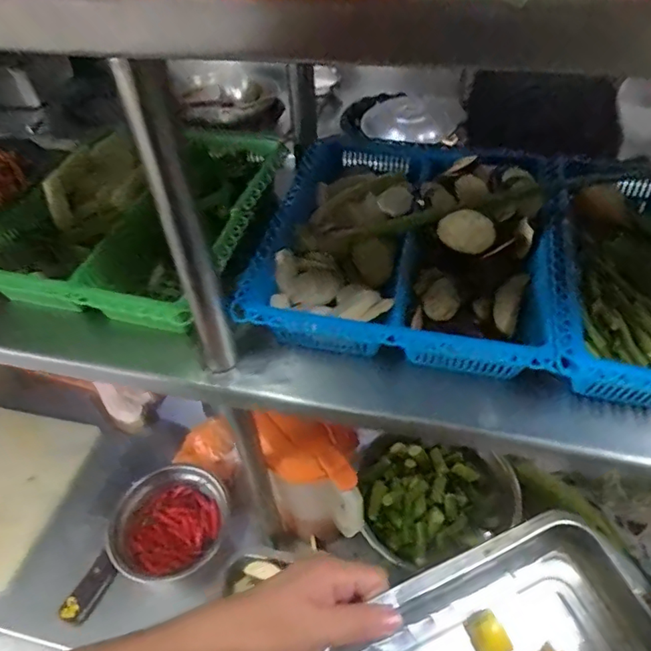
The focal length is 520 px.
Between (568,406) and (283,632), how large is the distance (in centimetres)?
25.2

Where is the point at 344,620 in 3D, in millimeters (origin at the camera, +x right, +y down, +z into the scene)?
(13, 206, 360)

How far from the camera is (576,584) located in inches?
16.28

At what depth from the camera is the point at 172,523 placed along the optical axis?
0.69 meters

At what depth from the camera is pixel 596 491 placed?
68.2 cm

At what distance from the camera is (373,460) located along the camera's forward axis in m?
0.72

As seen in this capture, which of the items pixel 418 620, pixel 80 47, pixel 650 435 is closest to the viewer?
pixel 80 47

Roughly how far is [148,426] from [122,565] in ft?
0.71

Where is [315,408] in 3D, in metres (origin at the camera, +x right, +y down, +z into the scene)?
(-0.007, 0.059, 0.372)

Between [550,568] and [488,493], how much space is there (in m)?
0.25

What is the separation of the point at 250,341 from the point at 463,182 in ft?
0.74

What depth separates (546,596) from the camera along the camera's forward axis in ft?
1.35

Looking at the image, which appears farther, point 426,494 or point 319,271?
point 426,494

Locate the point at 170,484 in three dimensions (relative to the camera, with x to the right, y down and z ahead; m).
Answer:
(-0.215, 0.221, 0.717)

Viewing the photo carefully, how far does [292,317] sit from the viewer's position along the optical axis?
353 millimetres

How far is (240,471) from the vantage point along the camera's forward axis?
28.68 inches

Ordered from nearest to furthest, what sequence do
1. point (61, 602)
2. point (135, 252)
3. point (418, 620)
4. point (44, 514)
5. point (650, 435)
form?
point (650, 435), point (418, 620), point (135, 252), point (61, 602), point (44, 514)

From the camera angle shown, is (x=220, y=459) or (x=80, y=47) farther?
(x=220, y=459)

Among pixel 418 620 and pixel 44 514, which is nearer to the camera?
pixel 418 620

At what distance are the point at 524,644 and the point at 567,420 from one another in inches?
6.98

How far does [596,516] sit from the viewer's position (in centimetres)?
67.2

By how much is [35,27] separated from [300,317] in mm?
211

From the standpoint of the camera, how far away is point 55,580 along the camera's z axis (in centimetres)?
66.4
